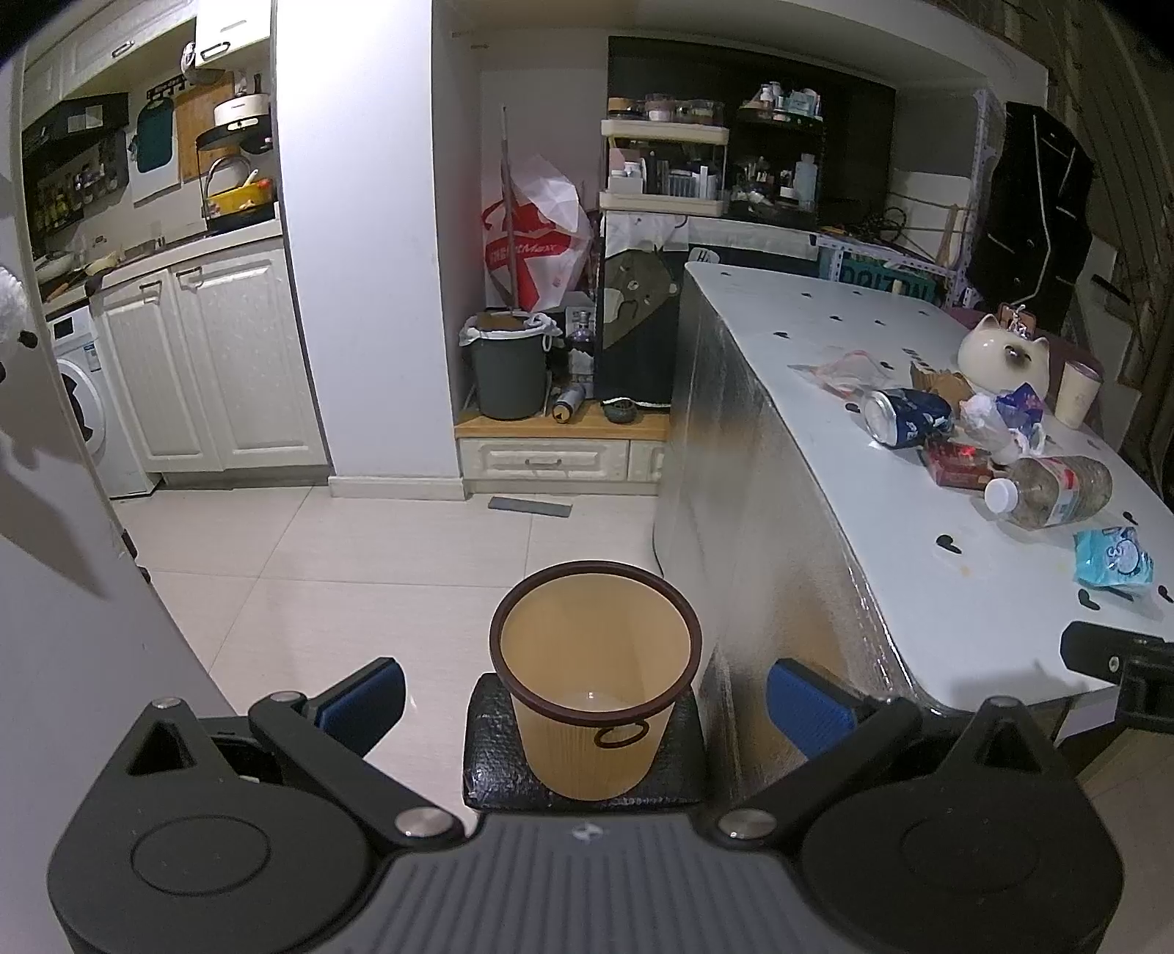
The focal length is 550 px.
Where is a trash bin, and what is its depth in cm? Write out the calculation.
Position in the image: (593, 643)
Edge pixels: (533, 771), (632, 566)
Span in pixels = √((632 − 533)² + (771 − 566)²) = 228 px
Physical span ≈ 30.2 cm
Depth = focal length × physical span ÷ span in pixels = 550 × 30.2 ÷ 228 = 72.9 cm
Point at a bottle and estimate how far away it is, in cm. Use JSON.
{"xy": [1041, 492], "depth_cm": 37.7}
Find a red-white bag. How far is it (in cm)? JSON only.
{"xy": [552, 230], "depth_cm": 133.3}
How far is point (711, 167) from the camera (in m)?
1.14
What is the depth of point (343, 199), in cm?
107.4
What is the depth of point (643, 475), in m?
1.60
